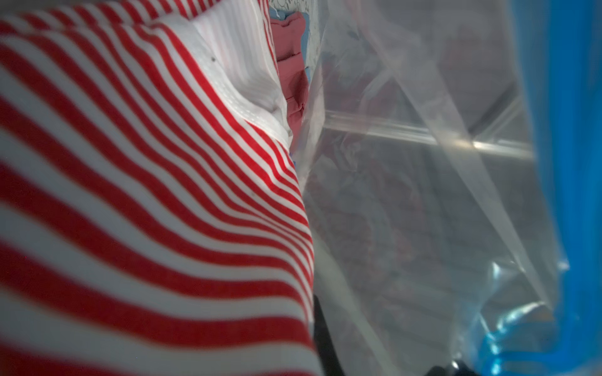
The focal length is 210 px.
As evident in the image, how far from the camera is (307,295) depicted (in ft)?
0.314

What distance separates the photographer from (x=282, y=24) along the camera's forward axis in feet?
0.865
